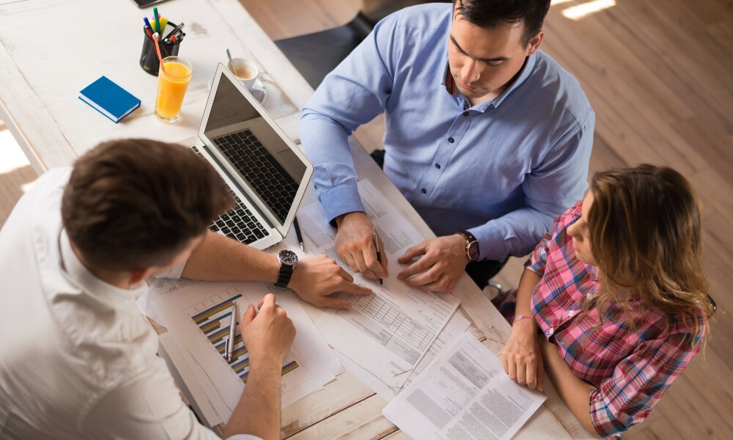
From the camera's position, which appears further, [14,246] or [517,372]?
[517,372]

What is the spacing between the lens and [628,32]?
361 cm

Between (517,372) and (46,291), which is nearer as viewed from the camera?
(46,291)

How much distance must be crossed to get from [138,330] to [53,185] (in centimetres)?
30

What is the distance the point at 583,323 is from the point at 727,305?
162cm

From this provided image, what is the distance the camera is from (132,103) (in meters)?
1.56

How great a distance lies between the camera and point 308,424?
1233mm

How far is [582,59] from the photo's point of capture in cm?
341

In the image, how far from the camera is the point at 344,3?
331 centimetres

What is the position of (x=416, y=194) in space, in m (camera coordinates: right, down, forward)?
(0.14, -0.07, 1.84)

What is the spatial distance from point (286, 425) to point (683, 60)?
127 inches

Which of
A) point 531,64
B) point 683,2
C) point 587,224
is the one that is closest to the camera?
point 587,224

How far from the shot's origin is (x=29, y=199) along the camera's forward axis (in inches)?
43.0

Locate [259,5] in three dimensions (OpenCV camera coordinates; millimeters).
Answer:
(-523, -1045, 3170)

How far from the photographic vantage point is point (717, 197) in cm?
300

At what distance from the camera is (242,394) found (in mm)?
1198

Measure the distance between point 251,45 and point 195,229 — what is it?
0.99m

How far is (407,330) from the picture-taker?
1.41m

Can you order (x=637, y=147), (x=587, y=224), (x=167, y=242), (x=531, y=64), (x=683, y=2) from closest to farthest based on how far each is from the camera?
(x=167, y=242), (x=587, y=224), (x=531, y=64), (x=637, y=147), (x=683, y=2)

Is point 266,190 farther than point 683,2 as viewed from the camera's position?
No

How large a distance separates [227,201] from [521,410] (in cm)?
75

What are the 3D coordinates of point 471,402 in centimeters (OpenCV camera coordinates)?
(22, 37, 134)

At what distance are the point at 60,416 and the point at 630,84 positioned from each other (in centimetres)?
316
